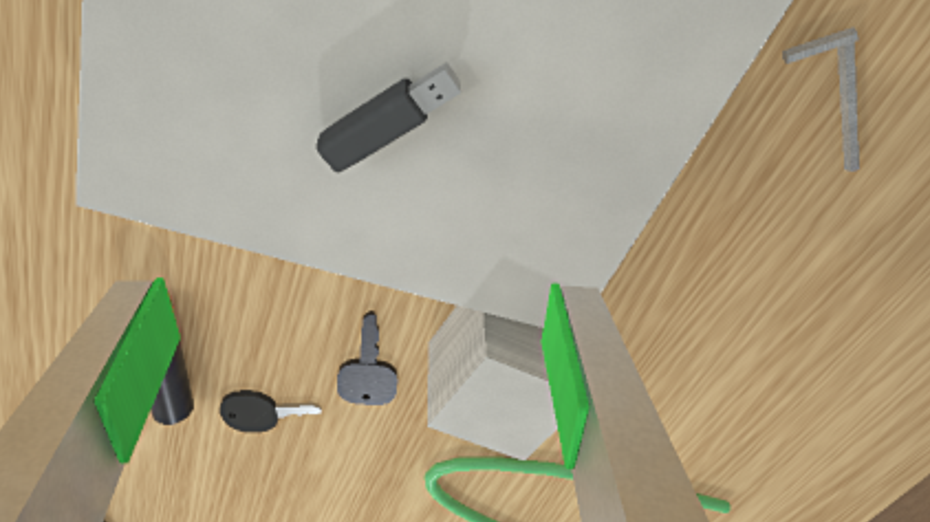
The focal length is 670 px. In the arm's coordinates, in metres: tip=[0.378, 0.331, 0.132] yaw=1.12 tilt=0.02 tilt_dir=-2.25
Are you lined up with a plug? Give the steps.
Plug: at (386, 117)
Where the gripper would land: (389, 104)
Error right in the picture ~ 0.000 m
Error up in the picture ~ -0.004 m
Picture right, in the arm's axes = (cos(yaw), sin(yaw)) = (cos(1.12), sin(1.12)) = (0.436, 0.900)
Picture up, in the arm's axes = (-sin(yaw), cos(yaw)) = (-0.900, 0.436)
Move = error right * picture right + error up * picture up = 0.000 * (0.436, 0.900) + (-0.004) * (-0.900, 0.436) = (0.004, -0.002) m
New position = tip + move = (0.378, 0.331) + (0.004, -0.002) = (0.382, 0.329) m
Distance to move = sqrt(0.004**2 + (-0.002)**2) = 0.004 m
Lined up (within 0.02 m)? 0.004 < 0.02, so yes
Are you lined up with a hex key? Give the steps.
Hex key: at (847, 84)
Where the gripper would land: (389, 104)
Error right in the picture ~ 0.141 m
Error up in the picture ~ -0.005 m (measured in the arm's xy plane; from this camera angle, the point appears above the landing spot)
Picture right, in the arm's axes = (cos(yaw), sin(yaw)) = (cos(1.12), sin(1.12)) = (0.436, 0.900)
Picture up, in the arm's axes = (-sin(yaw), cos(yaw)) = (-0.900, 0.436)
Move = error right * picture right + error up * picture up = 0.141 * (0.436, 0.900) + (-0.005) * (-0.900, 0.436) = (0.066, 0.125) m
New position = tip + move = (0.378, 0.331) + (0.066, 0.125) = (0.444, 0.456) m
Distance to move = sqrt(0.066**2 + 0.125**2) = 0.141 m
Lined up (within 0.02 m)? 0.141 >= 0.02, so no
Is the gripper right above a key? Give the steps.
Key: at (366, 371)
Where the gripper would land: (389, 104)
Error right in the picture ~ -0.013 m
Error up in the picture ~ -0.144 m
Picture right, in the arm's axes = (cos(yaw), sin(yaw)) = (cos(1.12), sin(1.12)) = (0.436, 0.900)
Picture up, in the arm's axes = (-sin(yaw), cos(yaw)) = (-0.900, 0.436)
Move = error right * picture right + error up * picture up = -0.013 * (0.436, 0.900) + (-0.144) * (-0.900, 0.436) = (0.124, -0.074) m
New position = tip + move = (0.378, 0.331) + (0.124, -0.074) = (0.502, 0.257) m
Distance to move = sqrt(0.124**2 + (-0.074)**2) = 0.144 m
Lined up (within 0.02 m)? 0.144 >= 0.02, so no
